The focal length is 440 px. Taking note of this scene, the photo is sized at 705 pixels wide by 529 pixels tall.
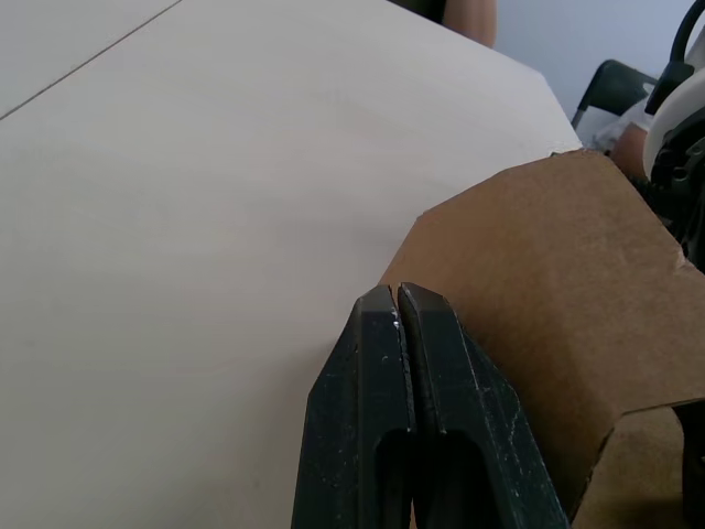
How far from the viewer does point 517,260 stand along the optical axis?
0.084 meters

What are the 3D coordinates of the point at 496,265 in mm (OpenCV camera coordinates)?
(30, 0, 89)

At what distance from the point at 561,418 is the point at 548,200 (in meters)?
0.044

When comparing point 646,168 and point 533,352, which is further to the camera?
point 646,168

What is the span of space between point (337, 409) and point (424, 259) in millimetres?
63

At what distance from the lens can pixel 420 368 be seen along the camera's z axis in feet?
0.210

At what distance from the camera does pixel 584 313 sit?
69mm

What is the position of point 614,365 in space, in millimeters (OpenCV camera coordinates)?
(39, 15, 63)

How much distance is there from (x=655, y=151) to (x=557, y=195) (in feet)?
0.362

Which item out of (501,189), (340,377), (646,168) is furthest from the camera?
(646,168)

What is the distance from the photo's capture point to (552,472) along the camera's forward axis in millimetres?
68

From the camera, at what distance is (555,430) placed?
0.221 ft

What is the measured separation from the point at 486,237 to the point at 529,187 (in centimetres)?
1.4

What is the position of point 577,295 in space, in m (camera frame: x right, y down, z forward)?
(0.038, 0.005, 0.072)

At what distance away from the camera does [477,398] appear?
0.193 ft

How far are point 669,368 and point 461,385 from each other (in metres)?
0.030

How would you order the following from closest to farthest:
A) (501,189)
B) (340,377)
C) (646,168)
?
(340,377), (501,189), (646,168)

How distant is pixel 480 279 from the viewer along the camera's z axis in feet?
0.301

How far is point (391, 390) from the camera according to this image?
2.37 inches

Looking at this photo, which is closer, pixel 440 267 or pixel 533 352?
pixel 533 352

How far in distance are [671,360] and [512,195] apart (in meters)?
0.045

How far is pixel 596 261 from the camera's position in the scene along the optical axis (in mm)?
75

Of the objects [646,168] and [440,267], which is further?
[646,168]
